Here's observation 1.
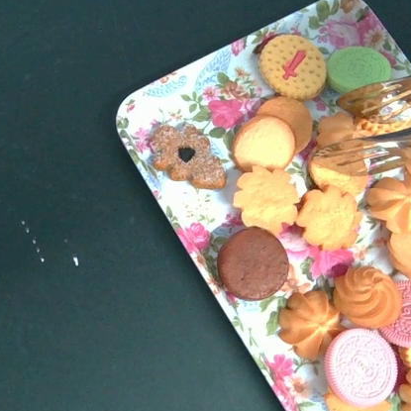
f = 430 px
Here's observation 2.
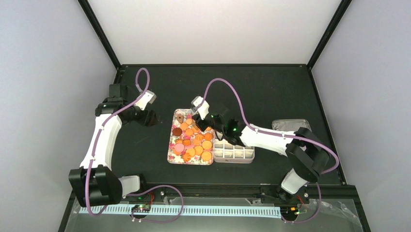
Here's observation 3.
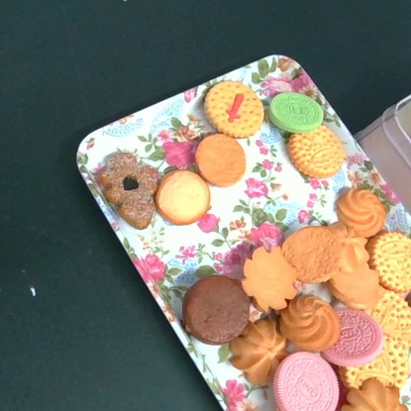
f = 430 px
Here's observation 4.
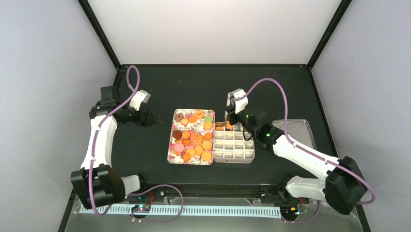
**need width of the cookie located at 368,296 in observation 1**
Probably around 4 cm.

